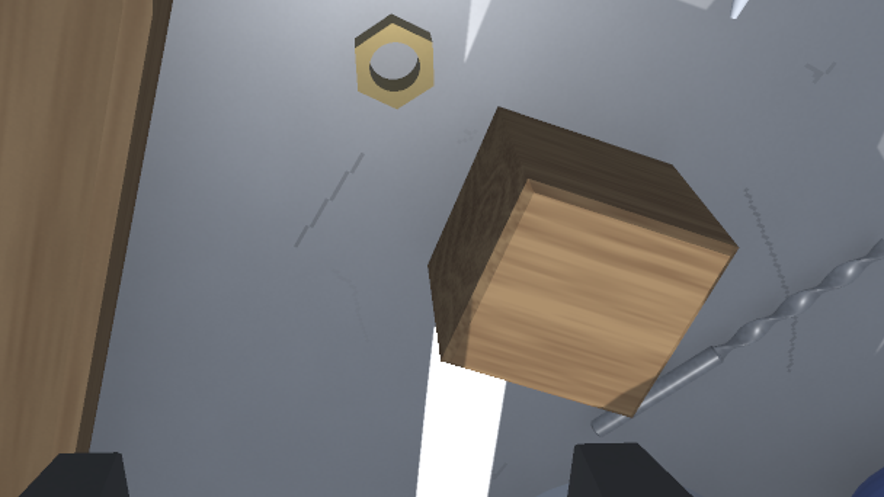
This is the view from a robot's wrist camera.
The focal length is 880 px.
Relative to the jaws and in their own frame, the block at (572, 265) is 1.3 inches right, 0.3 inches up and 1.4 inches forward.
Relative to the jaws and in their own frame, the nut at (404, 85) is 0.4 inches right, 1.0 inches up and 2.6 inches forward.
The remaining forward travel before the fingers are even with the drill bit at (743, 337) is 2.6 inches.
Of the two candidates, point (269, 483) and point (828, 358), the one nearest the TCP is point (269, 483).
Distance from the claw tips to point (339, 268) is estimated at 2.8 inches.
